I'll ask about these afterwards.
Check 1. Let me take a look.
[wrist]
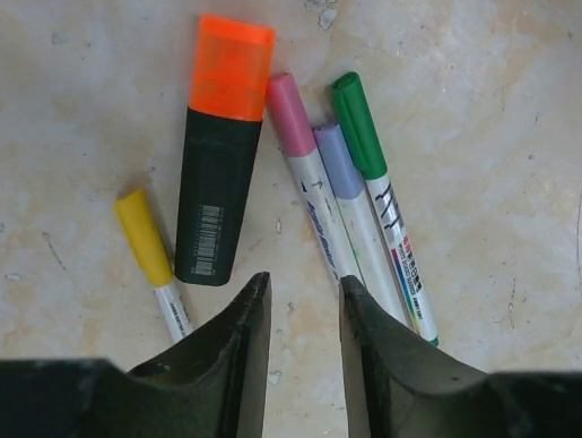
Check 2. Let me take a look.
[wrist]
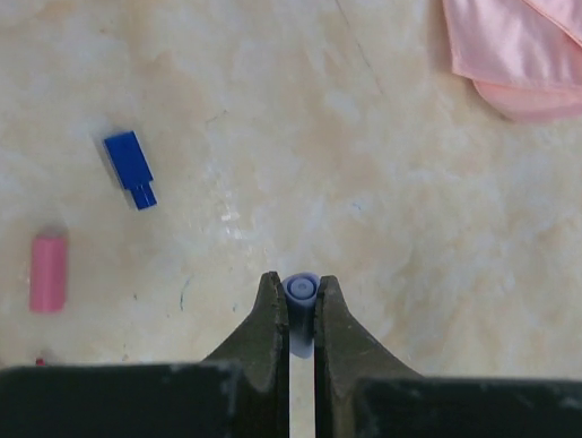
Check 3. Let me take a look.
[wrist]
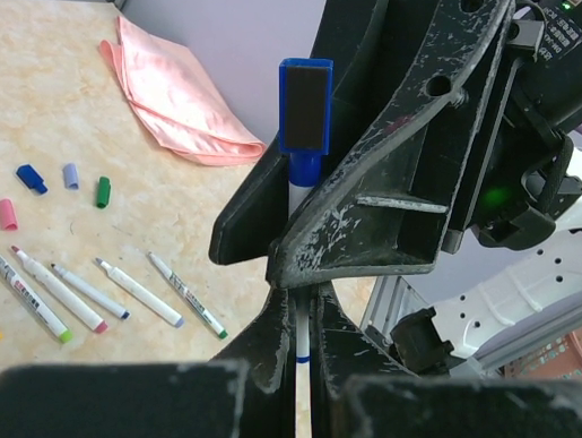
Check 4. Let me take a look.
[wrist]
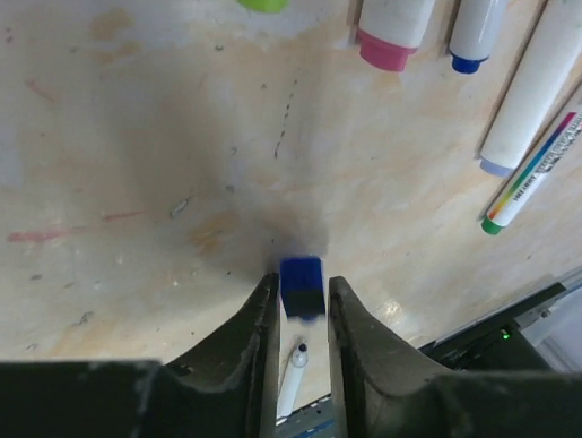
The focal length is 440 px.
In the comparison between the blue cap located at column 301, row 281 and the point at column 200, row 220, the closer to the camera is the point at column 200, row 220.
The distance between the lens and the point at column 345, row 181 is 5.1 in.
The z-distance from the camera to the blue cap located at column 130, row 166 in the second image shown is 7.6 in.
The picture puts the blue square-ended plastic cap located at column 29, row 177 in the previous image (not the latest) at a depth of 18.2 in.
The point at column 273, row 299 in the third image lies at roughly 4.7 in from the camera.
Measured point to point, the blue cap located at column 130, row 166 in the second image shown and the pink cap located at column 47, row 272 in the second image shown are 2.1 in apart.
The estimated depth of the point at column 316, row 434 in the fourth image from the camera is 13.9 in.
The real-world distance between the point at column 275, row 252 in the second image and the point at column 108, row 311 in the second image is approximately 3.4 in.
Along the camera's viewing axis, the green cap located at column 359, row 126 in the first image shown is 6.7 in out.
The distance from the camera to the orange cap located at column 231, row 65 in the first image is 6.0 in.
